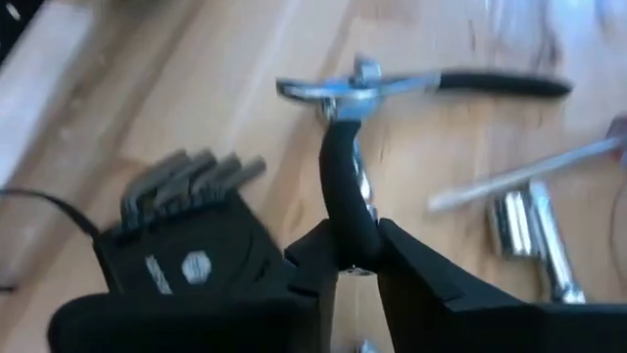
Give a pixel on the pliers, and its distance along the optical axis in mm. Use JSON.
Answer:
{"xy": [345, 212], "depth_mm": 92}

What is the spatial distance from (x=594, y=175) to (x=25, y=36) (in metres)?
0.39

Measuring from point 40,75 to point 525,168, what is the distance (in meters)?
0.32

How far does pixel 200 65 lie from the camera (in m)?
0.21

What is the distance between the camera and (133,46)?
22.9cm

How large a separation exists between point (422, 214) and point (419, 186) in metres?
0.01

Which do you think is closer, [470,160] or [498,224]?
[498,224]

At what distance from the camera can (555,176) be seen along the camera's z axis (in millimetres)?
158

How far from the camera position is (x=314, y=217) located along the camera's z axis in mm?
162

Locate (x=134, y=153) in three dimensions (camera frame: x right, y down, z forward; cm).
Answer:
(-10.9, -1.6, 18.9)

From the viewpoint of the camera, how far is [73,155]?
0.19m

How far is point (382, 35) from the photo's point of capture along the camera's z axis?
21.0cm

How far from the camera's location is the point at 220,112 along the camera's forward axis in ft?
0.64

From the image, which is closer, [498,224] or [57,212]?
[498,224]

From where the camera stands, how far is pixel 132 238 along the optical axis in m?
0.14

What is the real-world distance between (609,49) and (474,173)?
0.12m

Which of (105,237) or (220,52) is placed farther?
(220,52)

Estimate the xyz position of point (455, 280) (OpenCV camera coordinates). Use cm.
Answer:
(2.8, 2.1, 6.4)
